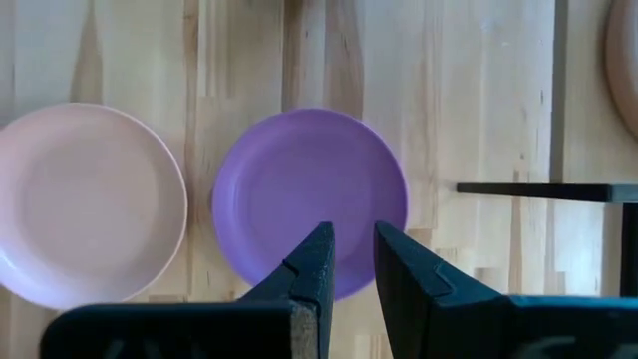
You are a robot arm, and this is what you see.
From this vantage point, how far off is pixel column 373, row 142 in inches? 13.1 in
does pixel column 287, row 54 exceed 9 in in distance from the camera Yes
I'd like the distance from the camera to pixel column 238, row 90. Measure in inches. 13.4 in
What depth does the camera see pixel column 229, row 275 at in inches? 13.5 in
